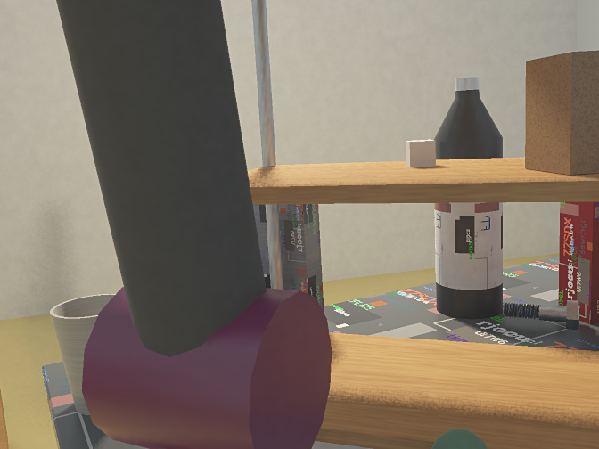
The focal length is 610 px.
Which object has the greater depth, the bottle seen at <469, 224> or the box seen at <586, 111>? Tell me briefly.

The bottle is deeper.

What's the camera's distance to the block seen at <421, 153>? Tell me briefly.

The depth is 0.582 m.

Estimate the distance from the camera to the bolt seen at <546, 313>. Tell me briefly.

It's about 0.748 m away.

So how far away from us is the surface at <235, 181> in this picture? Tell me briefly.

Estimated at 0.317 m.

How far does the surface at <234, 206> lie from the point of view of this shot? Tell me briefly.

0.318 m, roughly.

